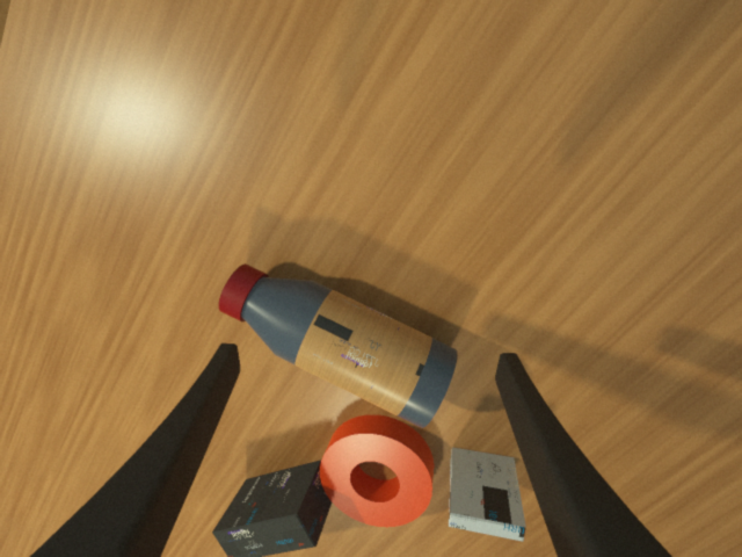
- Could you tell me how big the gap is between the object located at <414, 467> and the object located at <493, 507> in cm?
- roughly 1.1 cm
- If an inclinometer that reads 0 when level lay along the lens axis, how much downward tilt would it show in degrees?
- roughly 69°
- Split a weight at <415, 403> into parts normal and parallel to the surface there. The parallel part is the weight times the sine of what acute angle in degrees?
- roughly 1°
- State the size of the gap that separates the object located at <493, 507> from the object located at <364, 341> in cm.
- roughly 4.0 cm
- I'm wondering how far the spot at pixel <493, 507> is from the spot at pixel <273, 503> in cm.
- roughly 13.7 cm
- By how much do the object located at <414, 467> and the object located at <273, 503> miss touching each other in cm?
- roughly 0.4 cm
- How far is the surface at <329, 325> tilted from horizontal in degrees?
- roughly 41°
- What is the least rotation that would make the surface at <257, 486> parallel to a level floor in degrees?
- roughly 90°
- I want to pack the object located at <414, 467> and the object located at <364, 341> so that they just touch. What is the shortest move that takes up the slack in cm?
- roughly 2.5 cm
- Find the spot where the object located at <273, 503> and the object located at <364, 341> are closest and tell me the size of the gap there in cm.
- roughly 8.2 cm
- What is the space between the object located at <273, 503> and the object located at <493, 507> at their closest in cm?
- roughly 8.6 cm
